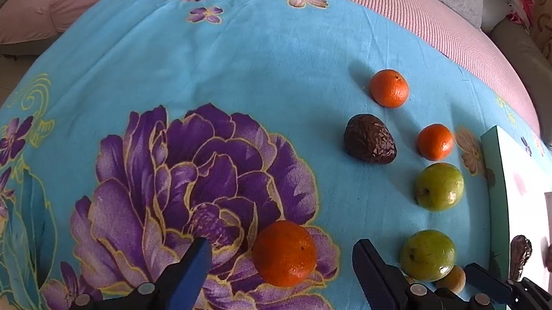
Prompt: Does the width of the tangerine exceed 4.9 centimeters?
Response: Nope

Prompt: Estimate the distance from the camera to the blue floral cloth.
Response: Roughly 18.6 centimeters.

Prompt: How far off is the tangerine from whoever took this picture?
Response: It's 11.3 centimeters away.

